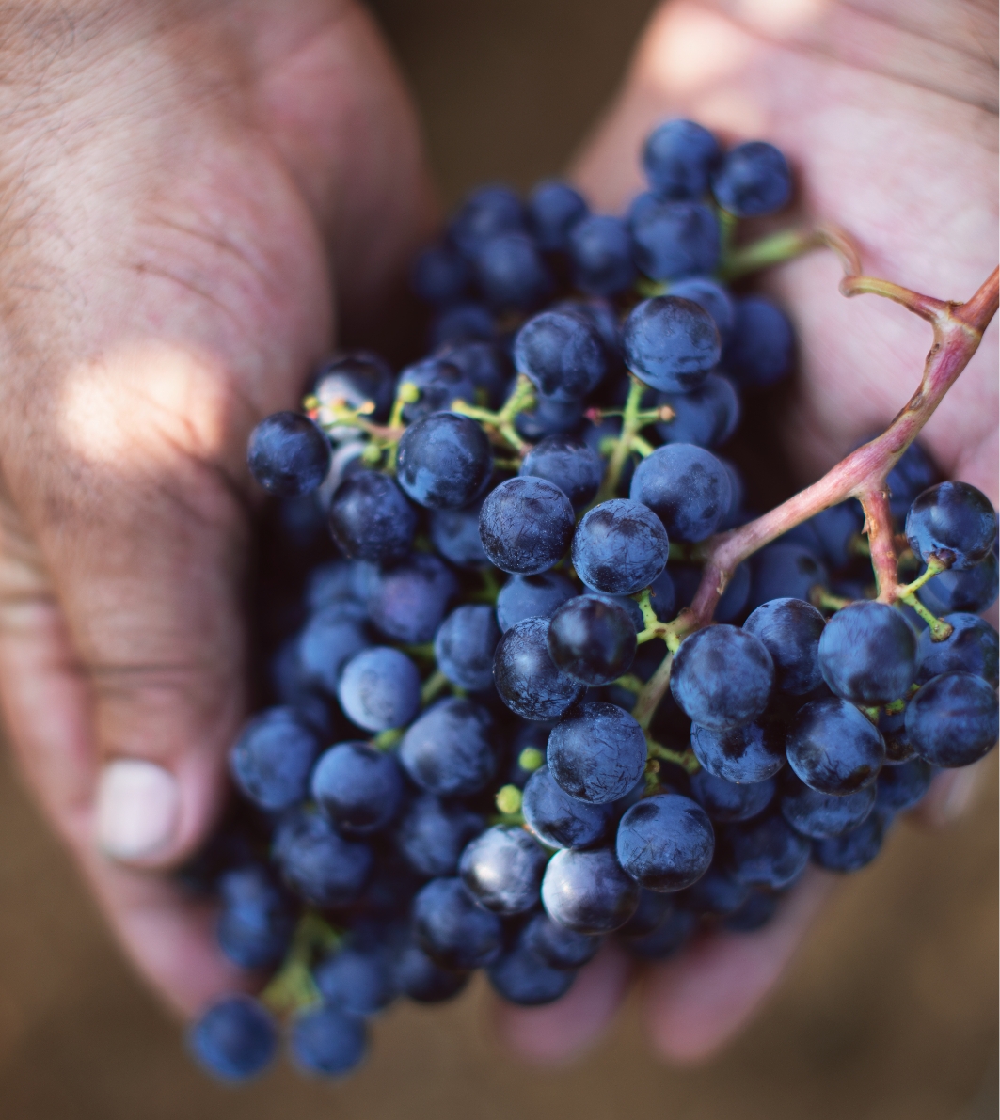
Is the single grape at x=275, y=758 more than 0.1 m from where the picture was taken?
yes
Compute the depth of pixel x=69, y=17 in camera coordinates. Use a full sentence.
From the viewpoint of this photo, pixel x=69, y=17 is 0.203 m away.
need distance pixel x=69, y=17 to the single grape at x=275, y=758
Use a full sentence.
The 3D distance between pixel x=69, y=17 and the single grape at x=275, y=758 comes to 0.109 m.
